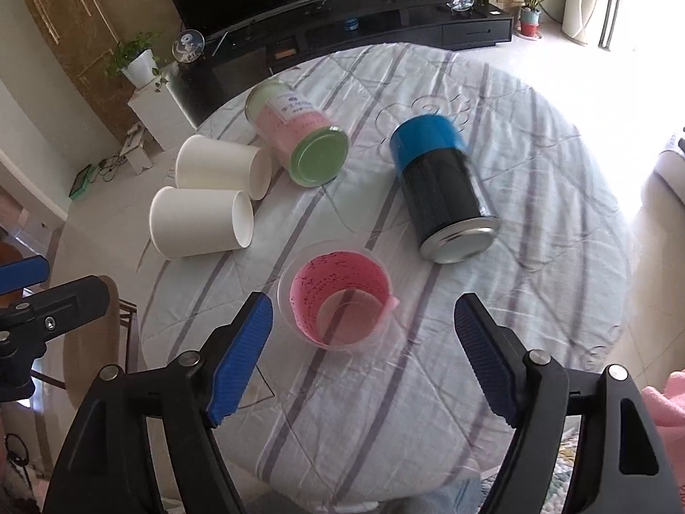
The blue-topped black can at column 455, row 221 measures 0.057 metres across.
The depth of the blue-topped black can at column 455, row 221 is 0.192 metres.
